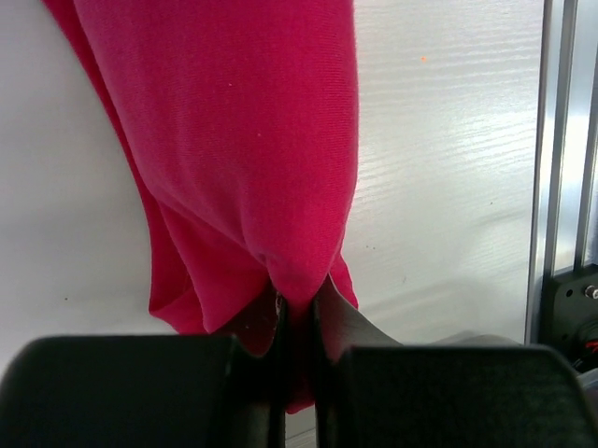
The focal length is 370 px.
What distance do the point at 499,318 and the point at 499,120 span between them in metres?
0.148

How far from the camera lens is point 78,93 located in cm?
16.0

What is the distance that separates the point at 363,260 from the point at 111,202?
0.143 metres

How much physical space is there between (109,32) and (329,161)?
3.65 inches

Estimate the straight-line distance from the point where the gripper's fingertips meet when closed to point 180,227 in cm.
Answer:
5.7

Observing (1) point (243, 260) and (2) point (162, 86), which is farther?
(1) point (243, 260)

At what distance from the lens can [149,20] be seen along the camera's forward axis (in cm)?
11.9

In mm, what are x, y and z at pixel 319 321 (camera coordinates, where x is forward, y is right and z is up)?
(87, 4, -23)

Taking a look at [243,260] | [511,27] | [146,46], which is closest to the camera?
[146,46]

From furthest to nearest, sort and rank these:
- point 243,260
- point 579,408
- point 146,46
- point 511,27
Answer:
point 511,27
point 243,260
point 146,46
point 579,408

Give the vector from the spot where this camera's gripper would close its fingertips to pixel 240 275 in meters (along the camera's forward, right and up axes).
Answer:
(0.004, -0.025, -0.002)

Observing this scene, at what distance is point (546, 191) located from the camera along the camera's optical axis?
25.5cm

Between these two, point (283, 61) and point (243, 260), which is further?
point (243, 260)

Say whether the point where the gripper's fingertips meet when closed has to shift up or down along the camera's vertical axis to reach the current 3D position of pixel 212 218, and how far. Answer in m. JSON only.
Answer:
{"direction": "up", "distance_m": 0.021}

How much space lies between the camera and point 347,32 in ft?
0.392

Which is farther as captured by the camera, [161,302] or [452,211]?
[452,211]

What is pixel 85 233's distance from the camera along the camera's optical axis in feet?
0.581

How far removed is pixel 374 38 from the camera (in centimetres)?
19.2

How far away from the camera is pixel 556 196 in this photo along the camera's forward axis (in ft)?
0.850

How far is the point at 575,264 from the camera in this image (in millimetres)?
285

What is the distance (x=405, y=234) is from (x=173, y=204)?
143 millimetres

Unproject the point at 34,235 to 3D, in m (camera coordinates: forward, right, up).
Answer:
(0.171, -0.127, -0.005)

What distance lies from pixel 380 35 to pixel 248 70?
0.113 meters

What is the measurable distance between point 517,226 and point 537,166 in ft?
0.140

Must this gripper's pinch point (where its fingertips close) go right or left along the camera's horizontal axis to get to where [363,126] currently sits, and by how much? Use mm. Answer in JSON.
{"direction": "right", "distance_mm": 35}

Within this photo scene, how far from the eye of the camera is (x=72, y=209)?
17.2 cm

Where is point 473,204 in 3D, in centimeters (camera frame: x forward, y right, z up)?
(24.1, 11.2, 1.4)
